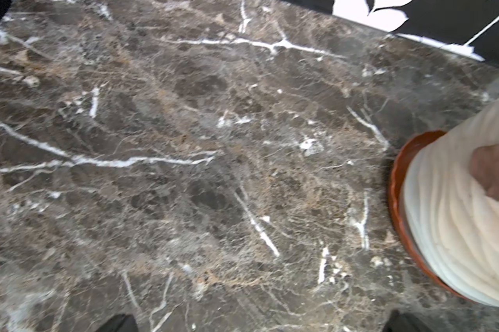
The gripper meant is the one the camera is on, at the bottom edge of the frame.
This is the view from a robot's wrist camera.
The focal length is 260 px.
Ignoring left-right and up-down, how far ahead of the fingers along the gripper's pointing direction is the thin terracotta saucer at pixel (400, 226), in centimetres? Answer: 19.9 cm
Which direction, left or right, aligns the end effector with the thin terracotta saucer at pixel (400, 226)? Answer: right
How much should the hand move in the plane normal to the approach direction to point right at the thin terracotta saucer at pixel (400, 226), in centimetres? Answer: right: 16.9 cm / down: 10.9 cm
